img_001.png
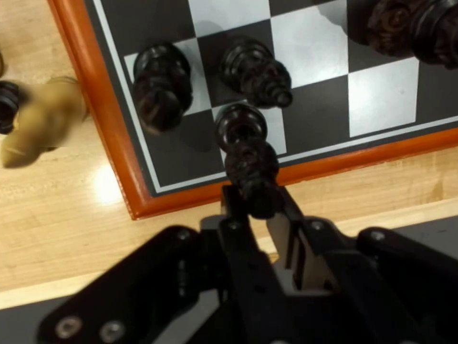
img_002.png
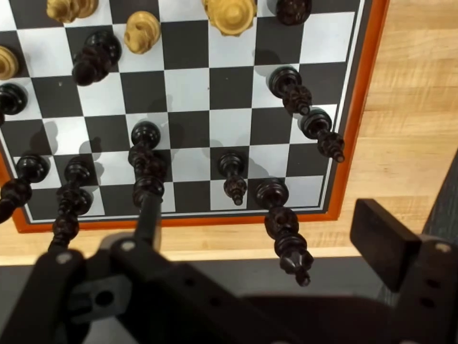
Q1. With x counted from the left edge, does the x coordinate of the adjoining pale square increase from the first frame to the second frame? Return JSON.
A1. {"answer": "no"}

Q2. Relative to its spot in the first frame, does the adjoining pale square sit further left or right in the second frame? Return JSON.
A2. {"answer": "left"}

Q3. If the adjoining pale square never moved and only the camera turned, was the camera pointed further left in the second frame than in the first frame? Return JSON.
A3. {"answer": "no"}

